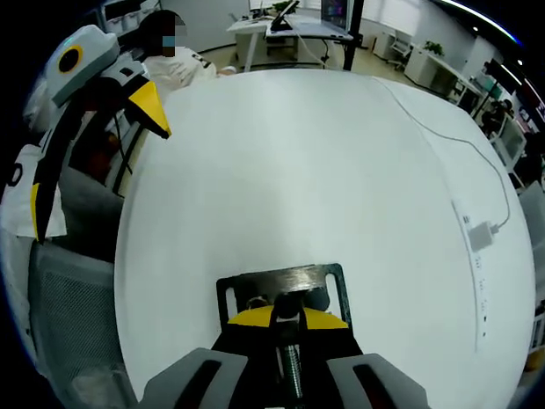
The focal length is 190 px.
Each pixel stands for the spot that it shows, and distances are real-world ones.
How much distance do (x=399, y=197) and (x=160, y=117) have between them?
0.285 m

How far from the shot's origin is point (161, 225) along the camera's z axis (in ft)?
0.725

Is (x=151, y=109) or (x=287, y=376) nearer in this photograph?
(x=151, y=109)

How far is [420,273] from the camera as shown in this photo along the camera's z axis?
6.76 inches

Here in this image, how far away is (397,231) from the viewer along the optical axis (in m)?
0.200

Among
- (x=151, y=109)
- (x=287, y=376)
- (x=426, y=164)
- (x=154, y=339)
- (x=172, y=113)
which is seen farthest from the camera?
(x=172, y=113)

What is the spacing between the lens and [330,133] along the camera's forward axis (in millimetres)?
281

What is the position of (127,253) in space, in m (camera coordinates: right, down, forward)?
(-0.214, 0.065, 0.204)

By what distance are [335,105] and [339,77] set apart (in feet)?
0.555

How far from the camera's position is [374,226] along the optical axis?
0.675 feet

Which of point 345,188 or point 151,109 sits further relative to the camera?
point 345,188

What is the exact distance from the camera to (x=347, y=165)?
249 millimetres

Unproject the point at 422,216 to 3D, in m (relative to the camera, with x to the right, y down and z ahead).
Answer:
(0.217, 0.013, 0.207)

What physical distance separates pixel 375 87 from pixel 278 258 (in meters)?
0.502

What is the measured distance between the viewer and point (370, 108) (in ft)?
1.057

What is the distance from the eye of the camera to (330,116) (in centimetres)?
30.4

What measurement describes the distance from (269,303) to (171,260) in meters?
0.139

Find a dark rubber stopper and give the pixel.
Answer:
[290,305]
